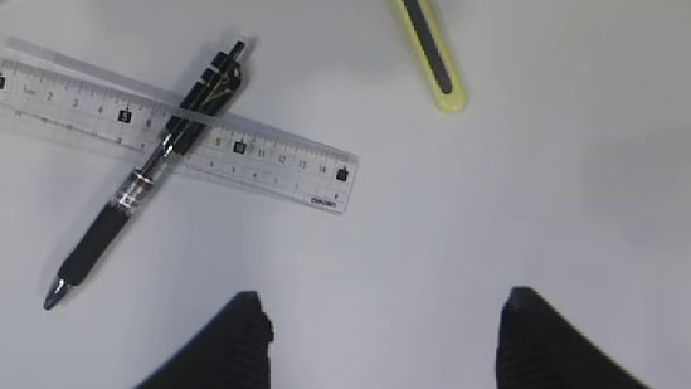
The yellow knife at <415, 13> lies roughly 20.1 centimeters from the fingertips.
